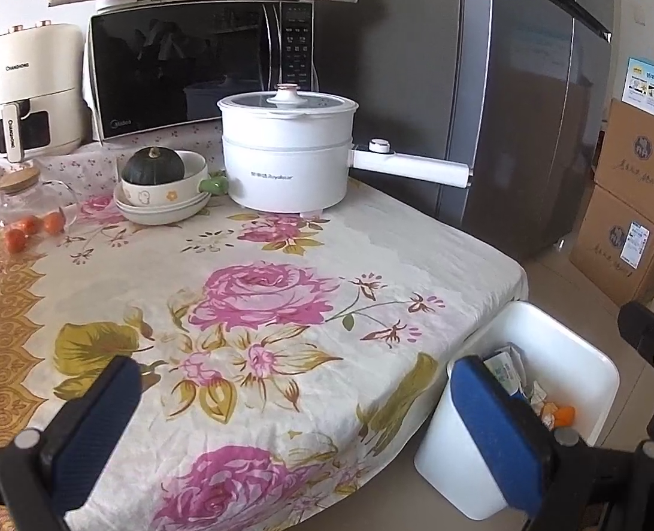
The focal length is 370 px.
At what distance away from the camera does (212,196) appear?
641 millimetres

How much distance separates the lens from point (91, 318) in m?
0.36

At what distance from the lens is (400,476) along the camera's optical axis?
52.8 centimetres

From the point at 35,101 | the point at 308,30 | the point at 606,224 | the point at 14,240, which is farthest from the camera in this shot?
the point at 606,224

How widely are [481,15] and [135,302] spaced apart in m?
0.71

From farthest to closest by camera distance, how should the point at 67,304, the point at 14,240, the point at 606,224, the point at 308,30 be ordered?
the point at 606,224 > the point at 308,30 > the point at 14,240 > the point at 67,304

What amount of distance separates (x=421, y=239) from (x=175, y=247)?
1.209 ft

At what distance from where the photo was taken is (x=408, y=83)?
0.71 meters

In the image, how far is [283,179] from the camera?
0.54 metres

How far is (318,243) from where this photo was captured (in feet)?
1.74

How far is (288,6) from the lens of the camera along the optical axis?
0.60 meters

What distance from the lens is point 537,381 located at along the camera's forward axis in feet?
1.69

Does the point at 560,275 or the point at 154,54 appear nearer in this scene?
the point at 154,54

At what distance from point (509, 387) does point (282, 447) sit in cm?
36.3

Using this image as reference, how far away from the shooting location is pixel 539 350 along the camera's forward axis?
502 millimetres

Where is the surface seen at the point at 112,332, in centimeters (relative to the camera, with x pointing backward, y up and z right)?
(-35.0, -7.6, -23.3)

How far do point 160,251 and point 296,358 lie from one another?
0.27 m

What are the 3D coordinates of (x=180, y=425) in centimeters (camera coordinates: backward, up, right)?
(-27.2, -13.7, -12.1)

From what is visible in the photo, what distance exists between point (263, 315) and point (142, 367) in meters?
0.14

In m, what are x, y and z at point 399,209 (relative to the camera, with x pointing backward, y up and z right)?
(-0.643, 0.099, 0.130)

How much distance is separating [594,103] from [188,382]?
132.2 centimetres

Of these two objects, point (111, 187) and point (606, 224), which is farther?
point (606, 224)

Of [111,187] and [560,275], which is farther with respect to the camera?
[560,275]
